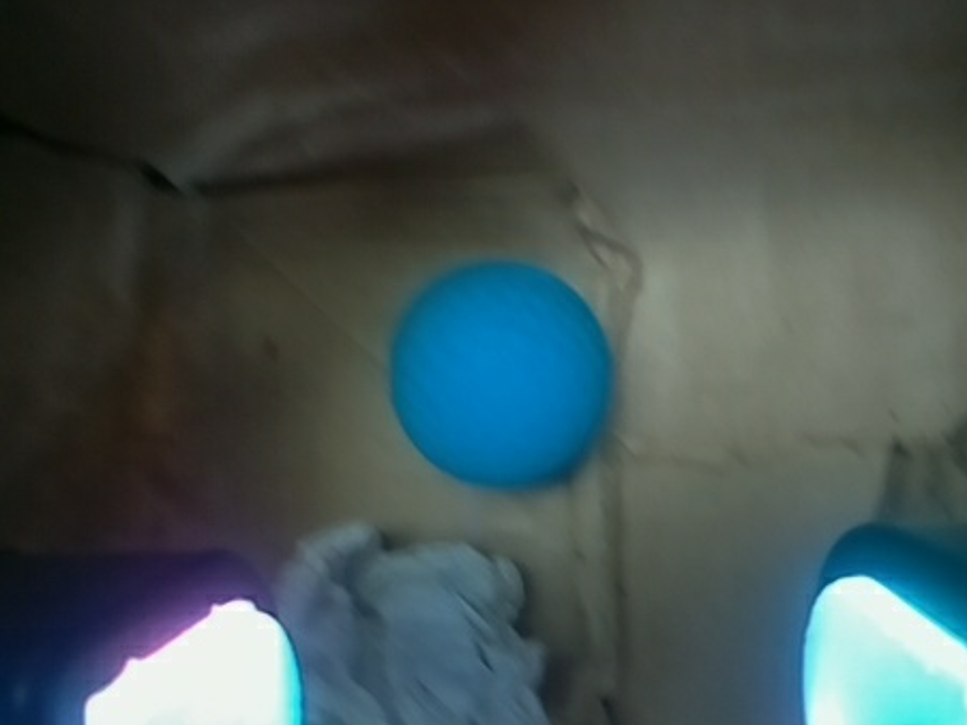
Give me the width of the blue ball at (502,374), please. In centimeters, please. 4.0 centimeters.
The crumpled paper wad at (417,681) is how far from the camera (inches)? 4.5 inches.
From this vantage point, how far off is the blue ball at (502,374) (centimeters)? 12.2 centimeters.
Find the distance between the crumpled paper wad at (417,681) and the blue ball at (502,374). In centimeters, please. 5.3 centimeters.
